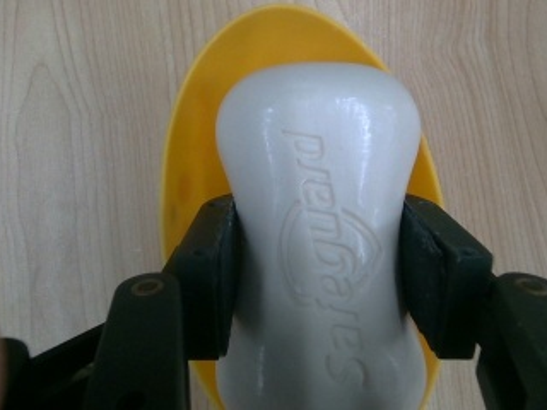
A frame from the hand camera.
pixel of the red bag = Not visible
yellow oval soap dish (x, y) = (192, 171)
the surface at (55, 175) to the surface at (414, 251) straight line = 5.6 in
